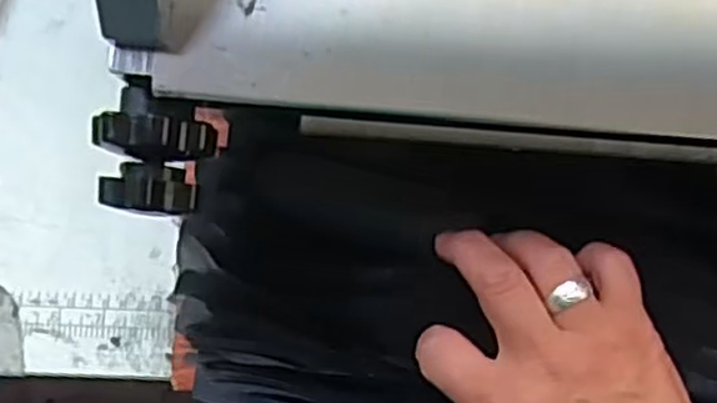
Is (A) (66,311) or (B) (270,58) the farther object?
(A) (66,311)

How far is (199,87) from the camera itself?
0.31 m

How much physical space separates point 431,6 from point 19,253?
311 mm

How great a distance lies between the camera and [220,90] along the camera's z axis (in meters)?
0.31

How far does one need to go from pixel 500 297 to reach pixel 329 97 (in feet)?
0.34

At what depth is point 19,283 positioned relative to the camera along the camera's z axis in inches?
19.65

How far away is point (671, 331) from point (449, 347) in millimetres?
113

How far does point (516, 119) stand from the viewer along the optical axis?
1.042 feet

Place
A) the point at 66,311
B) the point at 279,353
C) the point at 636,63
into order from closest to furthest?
the point at 636,63
the point at 279,353
the point at 66,311

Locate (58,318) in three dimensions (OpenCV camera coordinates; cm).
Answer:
(-17.4, 6.9, 49.8)

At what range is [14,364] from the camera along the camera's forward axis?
49.8 centimetres

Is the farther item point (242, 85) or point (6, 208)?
point (6, 208)

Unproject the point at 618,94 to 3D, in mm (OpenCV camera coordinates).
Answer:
(96, -40, 311)

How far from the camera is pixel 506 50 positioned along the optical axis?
0.31 m

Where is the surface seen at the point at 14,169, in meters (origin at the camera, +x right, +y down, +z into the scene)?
(-0.199, -0.018, 0.503)

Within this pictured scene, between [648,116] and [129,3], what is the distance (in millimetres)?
187

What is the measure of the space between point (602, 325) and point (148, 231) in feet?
0.91

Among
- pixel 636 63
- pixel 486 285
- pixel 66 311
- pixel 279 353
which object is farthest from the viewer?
pixel 66 311

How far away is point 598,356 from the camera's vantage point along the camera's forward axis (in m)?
0.33

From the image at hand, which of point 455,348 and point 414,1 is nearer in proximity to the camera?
point 414,1

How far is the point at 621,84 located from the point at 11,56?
0.35 m

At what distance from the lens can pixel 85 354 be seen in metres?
0.50

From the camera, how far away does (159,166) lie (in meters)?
0.34
